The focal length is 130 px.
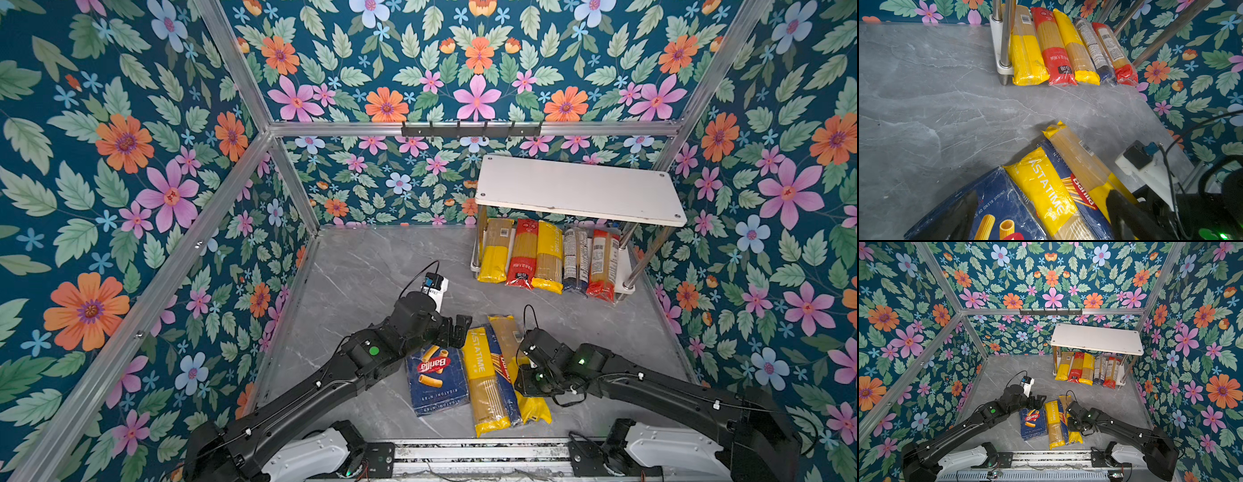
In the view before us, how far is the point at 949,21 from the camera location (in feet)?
1.399

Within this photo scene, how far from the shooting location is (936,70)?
0.334 m

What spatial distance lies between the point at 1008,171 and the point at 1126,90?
0.558m

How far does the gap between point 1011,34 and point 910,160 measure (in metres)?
0.291

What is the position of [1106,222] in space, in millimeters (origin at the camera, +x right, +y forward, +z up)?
(126, 273, -193)

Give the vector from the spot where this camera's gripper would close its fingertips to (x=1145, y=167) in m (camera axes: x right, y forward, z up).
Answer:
(0.151, 0.105, -0.015)

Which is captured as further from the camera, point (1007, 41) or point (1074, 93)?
point (1074, 93)

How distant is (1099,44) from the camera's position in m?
0.435

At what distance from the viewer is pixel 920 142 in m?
0.264

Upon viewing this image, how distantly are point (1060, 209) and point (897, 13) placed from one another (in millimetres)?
615

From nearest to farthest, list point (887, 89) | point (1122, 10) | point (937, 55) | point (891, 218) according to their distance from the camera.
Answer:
point (891, 218) → point (887, 89) → point (937, 55) → point (1122, 10)

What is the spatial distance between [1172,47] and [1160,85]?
14.1 cm

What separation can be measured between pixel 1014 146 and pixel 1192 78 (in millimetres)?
673

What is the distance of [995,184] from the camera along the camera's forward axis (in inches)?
8.44

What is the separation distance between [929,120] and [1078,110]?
38.3 centimetres

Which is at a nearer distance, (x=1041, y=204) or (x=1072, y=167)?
(x=1041, y=204)

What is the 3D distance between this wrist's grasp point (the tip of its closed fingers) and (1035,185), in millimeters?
185

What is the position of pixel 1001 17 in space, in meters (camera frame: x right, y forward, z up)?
(-0.123, 0.381, 0.274)

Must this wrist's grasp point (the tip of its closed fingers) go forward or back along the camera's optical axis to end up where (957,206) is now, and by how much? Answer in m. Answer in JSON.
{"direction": "back", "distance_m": 0.022}

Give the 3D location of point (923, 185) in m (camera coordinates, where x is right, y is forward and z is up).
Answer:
(-0.215, 0.238, -0.109)

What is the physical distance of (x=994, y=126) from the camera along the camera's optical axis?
12.71 inches

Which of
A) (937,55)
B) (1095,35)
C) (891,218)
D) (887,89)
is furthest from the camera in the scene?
(1095,35)

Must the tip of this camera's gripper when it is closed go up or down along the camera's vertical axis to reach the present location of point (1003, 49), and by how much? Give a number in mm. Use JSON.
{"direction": "up", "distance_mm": 194}

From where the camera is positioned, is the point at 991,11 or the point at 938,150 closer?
the point at 938,150

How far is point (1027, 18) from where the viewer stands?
1.232 ft

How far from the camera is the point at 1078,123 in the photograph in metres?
0.409

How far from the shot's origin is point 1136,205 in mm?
216
